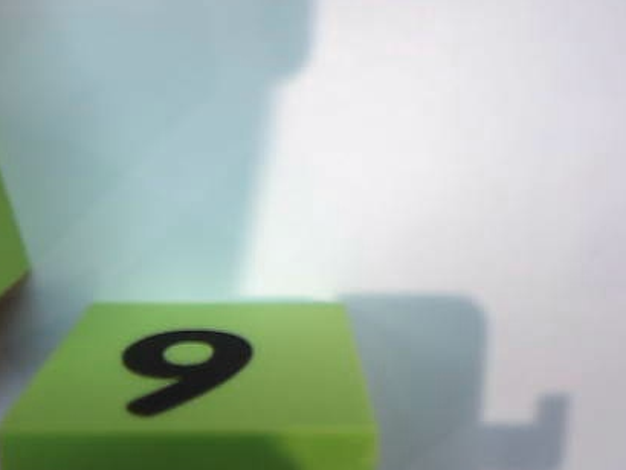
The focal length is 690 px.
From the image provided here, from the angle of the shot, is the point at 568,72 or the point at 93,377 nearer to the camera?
the point at 93,377

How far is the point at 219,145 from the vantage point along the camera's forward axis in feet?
0.43

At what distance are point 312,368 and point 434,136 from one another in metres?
0.05

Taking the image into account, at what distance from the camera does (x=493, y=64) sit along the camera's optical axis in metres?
0.13

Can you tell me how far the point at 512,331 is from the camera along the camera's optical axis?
0.470 ft

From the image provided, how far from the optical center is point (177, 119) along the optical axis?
130 mm

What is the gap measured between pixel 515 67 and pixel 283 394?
2.92 inches

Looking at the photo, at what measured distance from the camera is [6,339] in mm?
139

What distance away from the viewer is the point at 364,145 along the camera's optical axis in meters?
0.13

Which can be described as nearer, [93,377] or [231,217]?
[93,377]

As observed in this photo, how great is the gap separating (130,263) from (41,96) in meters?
0.04

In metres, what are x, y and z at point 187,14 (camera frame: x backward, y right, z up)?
(-0.125, -0.023, 0.040)

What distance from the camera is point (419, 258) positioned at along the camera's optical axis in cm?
13.9

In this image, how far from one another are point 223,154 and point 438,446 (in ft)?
0.25

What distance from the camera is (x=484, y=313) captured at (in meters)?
0.14

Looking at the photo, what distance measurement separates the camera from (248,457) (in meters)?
0.09

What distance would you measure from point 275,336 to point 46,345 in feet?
0.17

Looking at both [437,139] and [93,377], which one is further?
[437,139]

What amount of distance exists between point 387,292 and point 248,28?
0.188 ft

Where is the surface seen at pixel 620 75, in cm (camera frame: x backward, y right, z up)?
(-13.2, 5.6, 2.9)

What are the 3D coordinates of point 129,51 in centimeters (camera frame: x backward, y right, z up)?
(-12.6, -3.4, 3.3)
